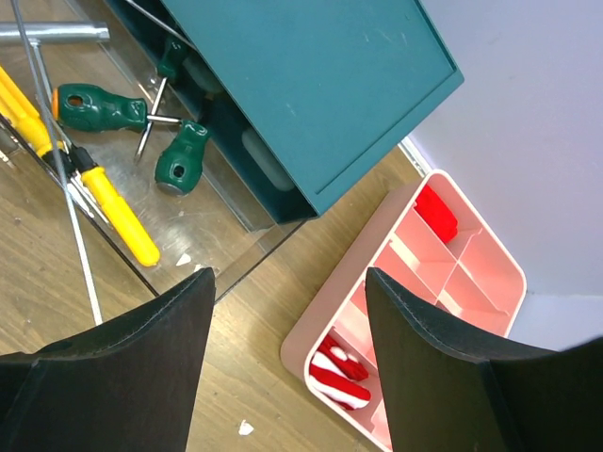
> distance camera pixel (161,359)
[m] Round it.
roughly 0.09 m
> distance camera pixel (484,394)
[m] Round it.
roughly 0.05 m
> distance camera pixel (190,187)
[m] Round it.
roughly 0.29 m
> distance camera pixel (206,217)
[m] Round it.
roughly 0.40 m
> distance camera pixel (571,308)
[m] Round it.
roughly 0.59 m
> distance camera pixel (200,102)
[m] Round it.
roughly 0.32 m
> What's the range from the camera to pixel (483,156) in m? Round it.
roughly 0.50 m
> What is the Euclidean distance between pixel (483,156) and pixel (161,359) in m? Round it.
roughly 0.52 m
